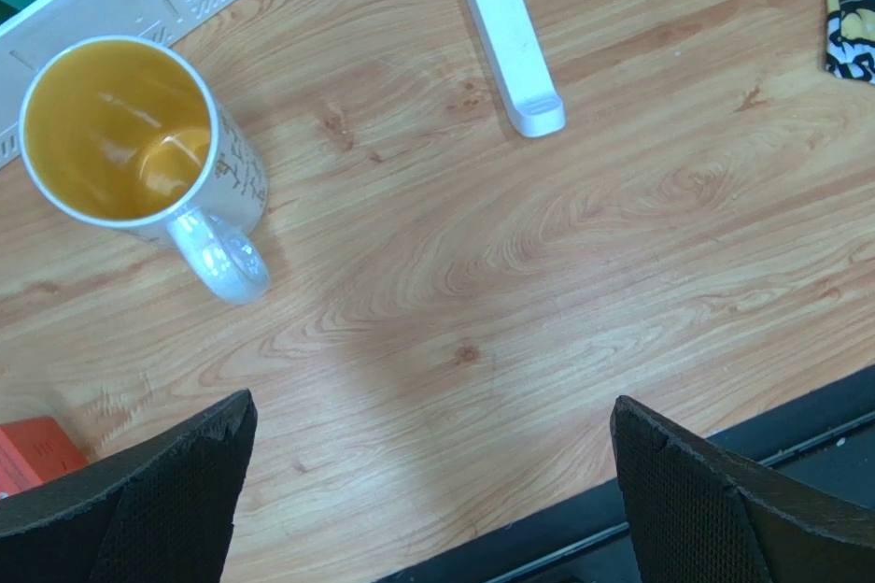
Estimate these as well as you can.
**How much further along its pointing direction must the tool tip go to reach the level of the mug? I need it in mm.**
~235 millimetres

**Relative to my fingertips, how far to the side is the mug? I need it in mm.**
181 millimetres left

